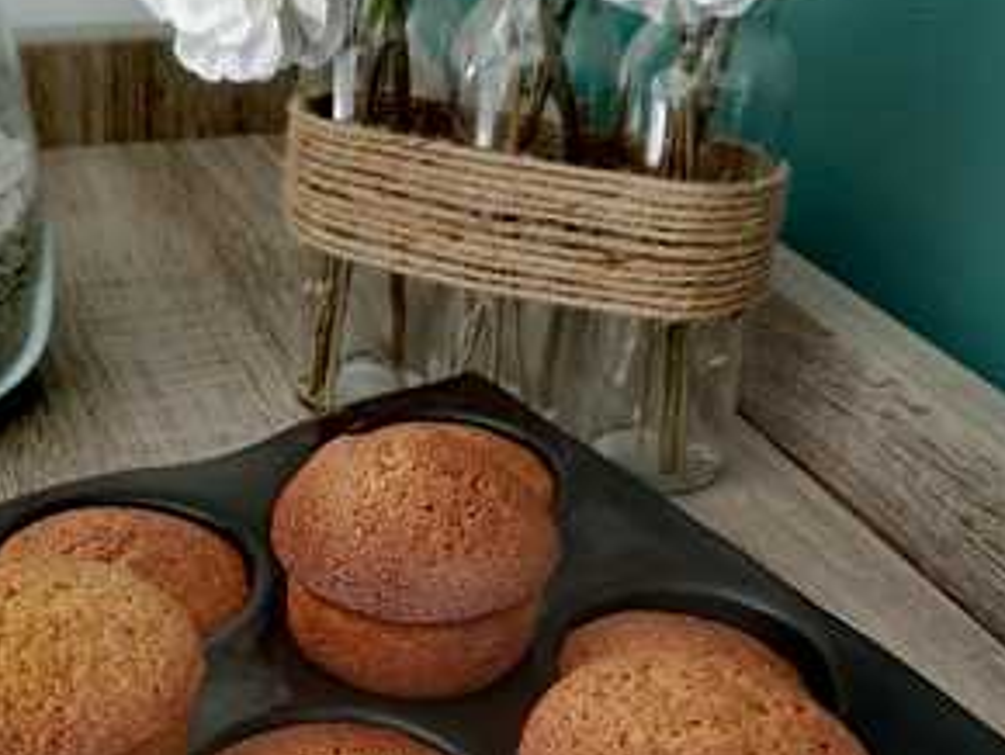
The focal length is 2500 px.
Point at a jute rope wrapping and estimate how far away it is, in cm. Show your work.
Position in the image: (535, 223)
Endpoints: (285, 185), (771, 258)
Span in pixels = √((771 - 285)² + (258 - 185)²) = 491 px
Physical span ≈ 13.5 cm
Distance from the camera = focal length × physical span / span in pixels = 2500 × 13.5 / 491 = 68.7 cm
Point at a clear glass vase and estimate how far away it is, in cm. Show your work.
Position in the image: (680, 140)
Endpoints: (646, 479), (722, 22)
Span in pixels = √((722 - 646)² + (479 - 22)²) = 463 px
Physical span ≈ 13.2 cm
Distance from the camera = focal length × physical span / span in pixels = 2500 × 13.2 / 463 = 71.3 cm
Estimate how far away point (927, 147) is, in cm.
72.3
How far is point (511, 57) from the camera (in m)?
0.697
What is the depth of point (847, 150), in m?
0.761
